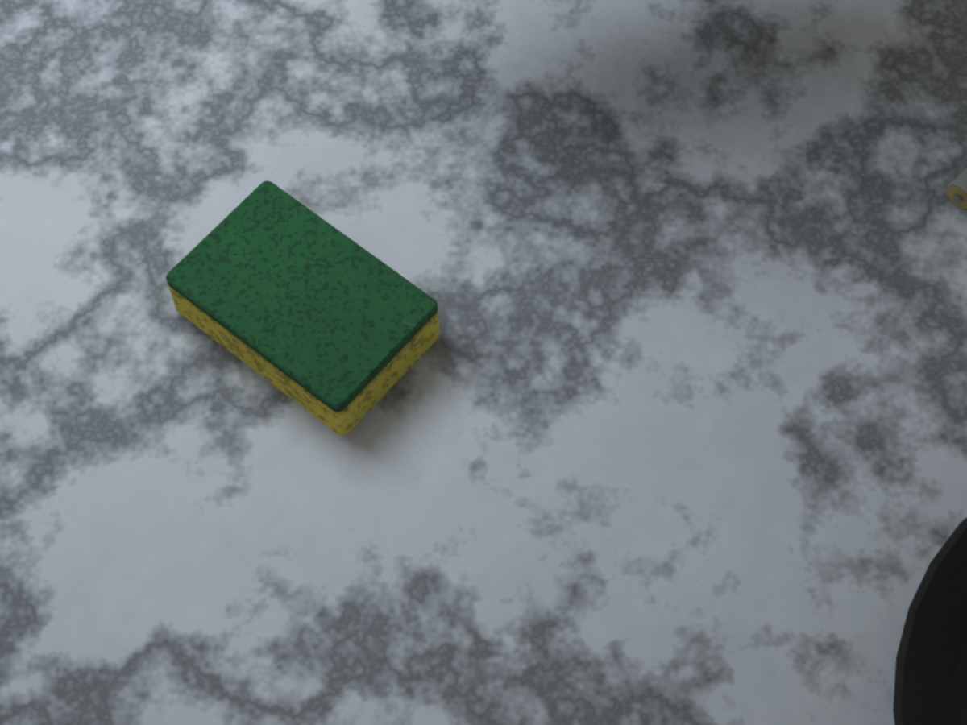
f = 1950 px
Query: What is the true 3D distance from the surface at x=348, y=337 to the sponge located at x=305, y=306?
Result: 1.0 inches
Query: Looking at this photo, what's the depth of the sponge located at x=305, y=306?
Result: 32.7 inches
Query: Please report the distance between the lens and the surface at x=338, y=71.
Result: 36.3 inches
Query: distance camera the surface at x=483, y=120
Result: 35.8 inches
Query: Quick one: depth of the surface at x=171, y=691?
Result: 30.8 inches
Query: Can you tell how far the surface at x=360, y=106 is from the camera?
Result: 36.0 inches
